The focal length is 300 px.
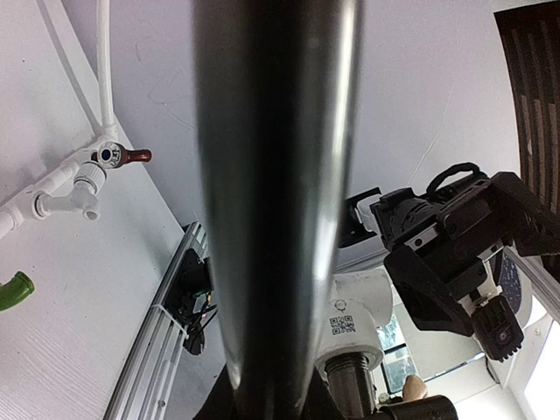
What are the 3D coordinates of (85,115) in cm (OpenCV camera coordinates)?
(-37.6, -18.0, 50.1)

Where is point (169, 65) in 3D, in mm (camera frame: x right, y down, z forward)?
(-231, -312, 591)

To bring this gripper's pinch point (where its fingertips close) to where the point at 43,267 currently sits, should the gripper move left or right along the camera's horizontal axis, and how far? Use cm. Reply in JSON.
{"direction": "left", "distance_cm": 30.7}

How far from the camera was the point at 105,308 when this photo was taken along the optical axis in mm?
394

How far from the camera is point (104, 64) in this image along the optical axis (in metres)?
0.459

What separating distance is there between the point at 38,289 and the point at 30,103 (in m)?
0.301

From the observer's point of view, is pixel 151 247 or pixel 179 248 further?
pixel 179 248

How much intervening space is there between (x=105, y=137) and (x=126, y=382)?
43.6 cm

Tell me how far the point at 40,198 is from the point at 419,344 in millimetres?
5604

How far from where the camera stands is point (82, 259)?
0.390 m

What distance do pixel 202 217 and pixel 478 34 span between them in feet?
2.793

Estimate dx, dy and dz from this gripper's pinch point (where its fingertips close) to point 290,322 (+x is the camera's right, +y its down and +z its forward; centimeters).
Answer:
(0.2, -3.4, -5.1)

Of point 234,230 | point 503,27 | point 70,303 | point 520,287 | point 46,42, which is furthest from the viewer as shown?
point 520,287

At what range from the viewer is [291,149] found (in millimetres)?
35

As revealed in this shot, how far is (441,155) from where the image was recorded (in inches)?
26.30

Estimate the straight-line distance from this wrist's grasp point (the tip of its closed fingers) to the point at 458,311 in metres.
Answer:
0.108

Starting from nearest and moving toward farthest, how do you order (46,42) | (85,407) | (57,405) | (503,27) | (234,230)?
1. (234,230)
2. (57,405)
3. (85,407)
4. (46,42)
5. (503,27)

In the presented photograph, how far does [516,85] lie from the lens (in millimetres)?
1589

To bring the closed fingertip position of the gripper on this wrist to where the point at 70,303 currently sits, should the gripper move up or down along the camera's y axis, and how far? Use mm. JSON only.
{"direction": "down", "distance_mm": 85}

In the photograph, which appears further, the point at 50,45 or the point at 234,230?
the point at 50,45

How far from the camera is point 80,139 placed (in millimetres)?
469

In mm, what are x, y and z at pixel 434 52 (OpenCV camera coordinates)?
(373, -351, 555)

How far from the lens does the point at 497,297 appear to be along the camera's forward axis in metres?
0.189

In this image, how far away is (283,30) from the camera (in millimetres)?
30

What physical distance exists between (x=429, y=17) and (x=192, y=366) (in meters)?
0.903

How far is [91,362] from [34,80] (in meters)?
0.472

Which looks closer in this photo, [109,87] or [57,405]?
[57,405]
